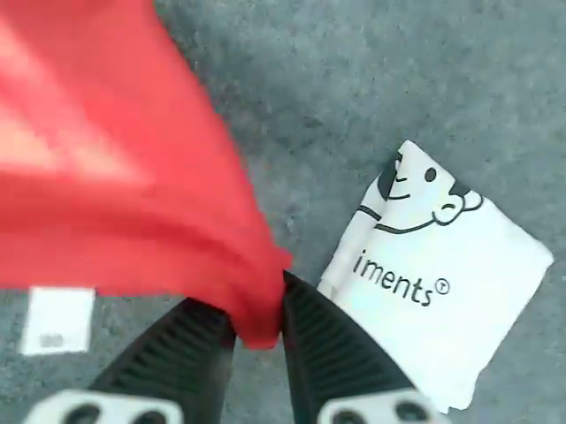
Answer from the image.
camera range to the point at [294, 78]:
27 centimeters
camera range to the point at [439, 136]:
30 centimeters
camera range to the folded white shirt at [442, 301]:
29 centimeters
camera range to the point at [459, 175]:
31 centimeters
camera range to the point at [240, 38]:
26 centimeters
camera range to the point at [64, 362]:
26 centimeters
